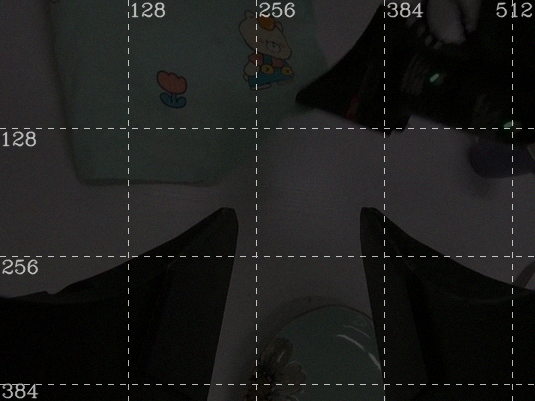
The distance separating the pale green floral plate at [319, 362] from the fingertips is 30.8 cm.
